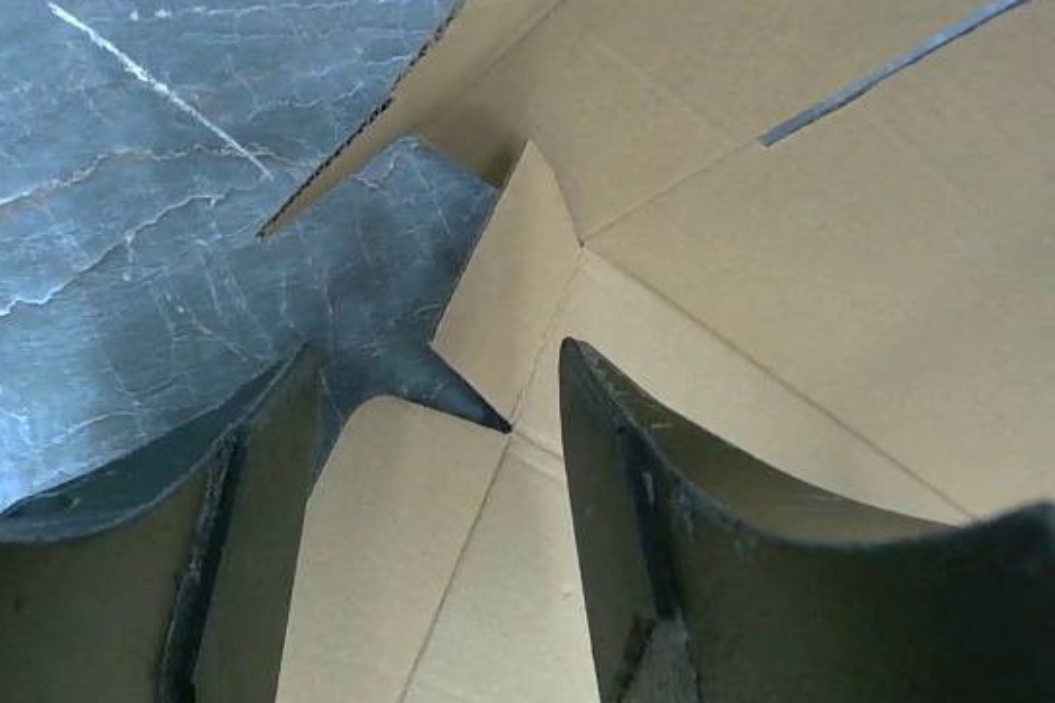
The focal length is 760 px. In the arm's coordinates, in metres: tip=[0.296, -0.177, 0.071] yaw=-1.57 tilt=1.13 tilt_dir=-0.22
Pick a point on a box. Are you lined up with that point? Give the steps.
Box: at (833, 293)
Going straight down, the gripper lands at: (346, 379)
Gap right in the image ≈ 0.128 m
Gap up in the image ≈ 0.024 m
Image right, in the arm's axes = (cos(yaw), sin(yaw)) = (cos(-1.57), sin(-1.57)) = (0.001, -1.000)
Image up, in the arm's axes = (-sin(yaw), cos(yaw)) = (1.000, 0.001)
Move = gap right · image right + gap up · image up = 0.128 · (0.001, -1.000) + 0.024 · (1.000, 0.001) = (0.024, -0.128) m
Target = tip + move = (0.296, -0.177) + (0.024, -0.128) = (0.320, -0.305) m
Length of the move = √(0.024² + (-0.128)²) = 0.130 m
Lined up (within 0.02 m)? 0.130 ≥ 0.02, so no
